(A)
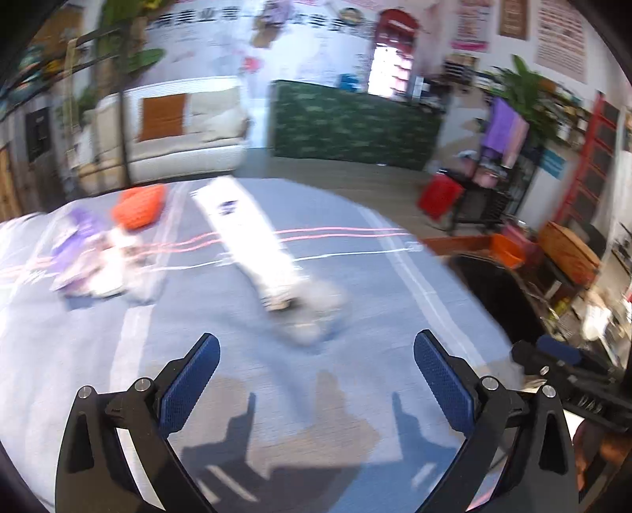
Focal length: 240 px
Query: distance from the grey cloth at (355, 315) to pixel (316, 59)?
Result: 2713 mm
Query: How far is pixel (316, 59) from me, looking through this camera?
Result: 1840 mm
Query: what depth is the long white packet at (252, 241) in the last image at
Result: 276 mm
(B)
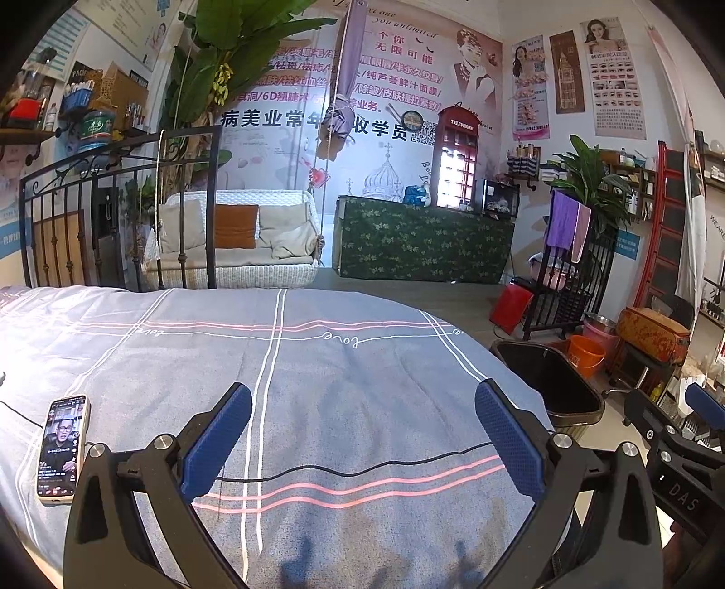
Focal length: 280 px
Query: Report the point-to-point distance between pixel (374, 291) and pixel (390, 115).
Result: 1914 mm
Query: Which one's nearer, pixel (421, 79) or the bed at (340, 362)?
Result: the bed at (340, 362)
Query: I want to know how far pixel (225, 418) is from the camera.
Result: 82 mm
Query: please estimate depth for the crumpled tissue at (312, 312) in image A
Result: 231 mm
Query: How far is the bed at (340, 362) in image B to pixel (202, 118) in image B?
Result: 2373 mm
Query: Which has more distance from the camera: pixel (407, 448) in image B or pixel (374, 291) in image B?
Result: pixel (374, 291) in image B
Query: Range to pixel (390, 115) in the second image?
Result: 2454 mm
